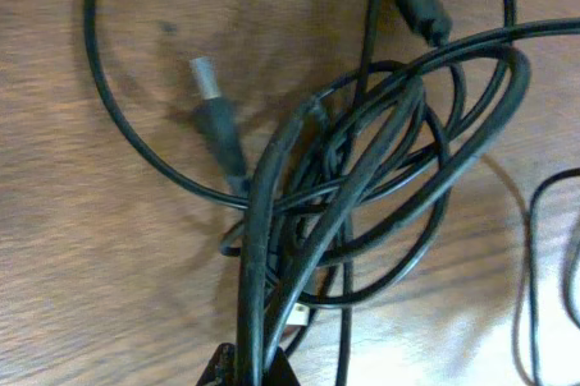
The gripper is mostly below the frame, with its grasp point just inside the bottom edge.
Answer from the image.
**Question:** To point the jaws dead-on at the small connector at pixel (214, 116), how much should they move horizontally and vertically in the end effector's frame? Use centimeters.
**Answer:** Left 1.5 cm / up 4.2 cm.

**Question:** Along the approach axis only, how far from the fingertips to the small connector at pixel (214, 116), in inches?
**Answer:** 2.8 in.

